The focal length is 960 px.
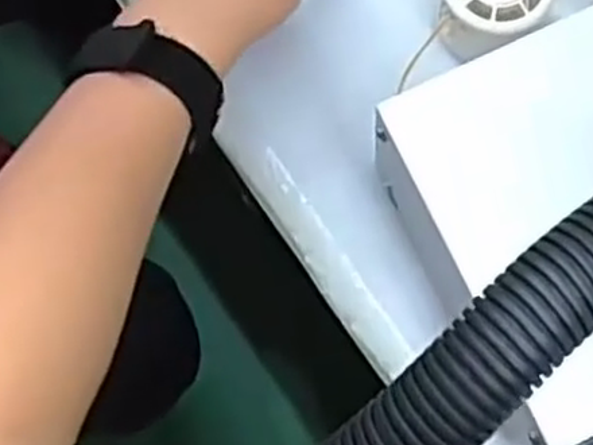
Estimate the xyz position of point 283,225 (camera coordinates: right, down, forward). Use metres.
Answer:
(-0.006, 0.001, 0.496)

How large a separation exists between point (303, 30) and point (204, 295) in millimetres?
769

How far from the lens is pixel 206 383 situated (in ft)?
3.980

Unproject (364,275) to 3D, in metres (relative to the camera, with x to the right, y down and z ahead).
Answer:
(0.035, 0.027, 0.489)

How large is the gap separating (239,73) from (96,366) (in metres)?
0.229

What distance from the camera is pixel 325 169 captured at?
498 mm

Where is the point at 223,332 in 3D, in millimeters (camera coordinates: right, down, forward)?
(-91, 138, 1238)

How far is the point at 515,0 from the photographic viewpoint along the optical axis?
45.1 cm

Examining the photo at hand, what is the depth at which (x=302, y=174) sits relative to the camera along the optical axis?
50.1 centimetres

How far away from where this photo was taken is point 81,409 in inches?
12.55

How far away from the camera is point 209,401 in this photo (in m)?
1.214

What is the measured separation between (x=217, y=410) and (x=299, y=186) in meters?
0.765

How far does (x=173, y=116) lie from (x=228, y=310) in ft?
2.954

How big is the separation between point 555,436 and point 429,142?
0.535 feet

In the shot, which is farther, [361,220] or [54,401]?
[361,220]

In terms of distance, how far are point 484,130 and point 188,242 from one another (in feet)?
2.877

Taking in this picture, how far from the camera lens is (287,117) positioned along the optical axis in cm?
50.6

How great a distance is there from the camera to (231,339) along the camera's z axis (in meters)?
1.240

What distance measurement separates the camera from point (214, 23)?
394 mm
